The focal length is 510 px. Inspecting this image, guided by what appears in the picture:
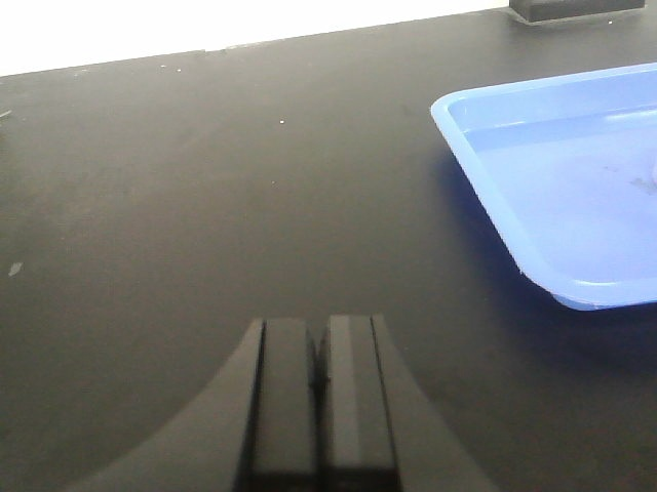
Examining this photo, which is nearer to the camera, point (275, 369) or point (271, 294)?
point (275, 369)

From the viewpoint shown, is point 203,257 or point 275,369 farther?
point 203,257

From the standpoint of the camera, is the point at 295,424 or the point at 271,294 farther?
the point at 271,294

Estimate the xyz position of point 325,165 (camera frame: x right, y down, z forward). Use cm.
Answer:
(0.7, -5.0, 43.2)

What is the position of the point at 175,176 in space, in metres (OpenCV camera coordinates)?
(-0.126, -0.042, 0.449)

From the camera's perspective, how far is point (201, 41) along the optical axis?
747mm

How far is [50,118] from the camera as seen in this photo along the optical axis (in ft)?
1.976

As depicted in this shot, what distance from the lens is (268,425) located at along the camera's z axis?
80 mm

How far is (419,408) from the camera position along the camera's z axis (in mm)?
81

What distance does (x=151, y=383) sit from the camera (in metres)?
0.267

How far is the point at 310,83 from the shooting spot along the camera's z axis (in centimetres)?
59.5

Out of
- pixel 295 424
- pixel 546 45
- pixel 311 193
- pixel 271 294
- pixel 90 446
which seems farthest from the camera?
pixel 546 45

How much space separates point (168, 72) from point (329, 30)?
239mm

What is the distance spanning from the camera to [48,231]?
0.402m

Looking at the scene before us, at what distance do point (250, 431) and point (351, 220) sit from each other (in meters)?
0.289

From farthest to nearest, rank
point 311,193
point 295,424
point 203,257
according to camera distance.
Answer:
1. point 311,193
2. point 203,257
3. point 295,424

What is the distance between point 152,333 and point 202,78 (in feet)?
1.442

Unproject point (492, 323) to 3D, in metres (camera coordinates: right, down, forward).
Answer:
(0.092, 0.052, 0.270)

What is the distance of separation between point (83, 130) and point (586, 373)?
53.0cm

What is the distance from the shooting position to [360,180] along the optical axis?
403 millimetres

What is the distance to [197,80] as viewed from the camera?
648 mm

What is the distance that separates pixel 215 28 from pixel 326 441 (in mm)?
751

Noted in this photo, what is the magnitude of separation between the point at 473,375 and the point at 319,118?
33.1 centimetres
